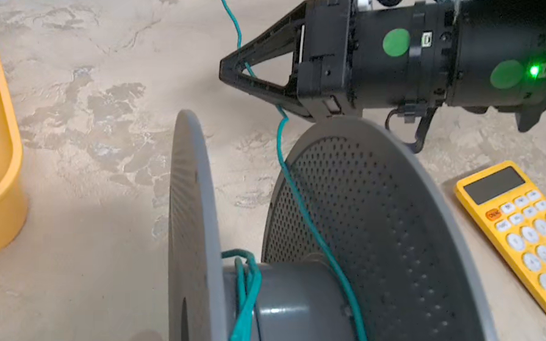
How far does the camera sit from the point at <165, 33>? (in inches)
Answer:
Somewhere near 18.8 in.
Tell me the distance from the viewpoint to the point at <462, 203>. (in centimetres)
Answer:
40.4 cm or so.
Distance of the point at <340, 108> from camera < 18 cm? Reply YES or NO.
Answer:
NO.
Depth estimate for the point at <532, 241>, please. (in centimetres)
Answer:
It's about 38.9 cm away.
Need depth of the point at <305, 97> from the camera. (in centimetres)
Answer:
Maybe 26.6 cm.
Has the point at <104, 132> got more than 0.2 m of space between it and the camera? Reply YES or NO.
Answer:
YES.
